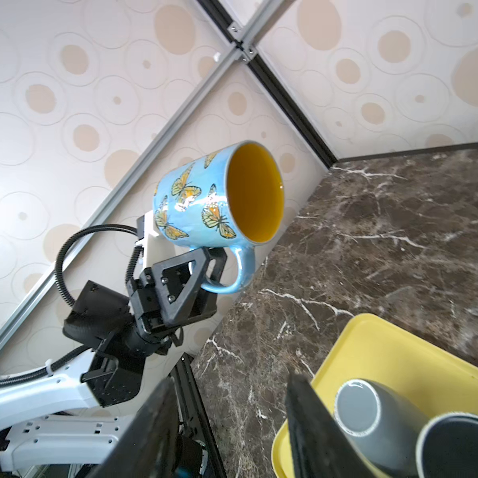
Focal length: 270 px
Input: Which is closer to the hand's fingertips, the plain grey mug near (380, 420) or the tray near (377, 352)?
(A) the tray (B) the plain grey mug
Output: B
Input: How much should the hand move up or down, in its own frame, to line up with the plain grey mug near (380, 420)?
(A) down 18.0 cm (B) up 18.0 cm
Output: A
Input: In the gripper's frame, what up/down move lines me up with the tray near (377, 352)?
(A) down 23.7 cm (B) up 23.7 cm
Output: A
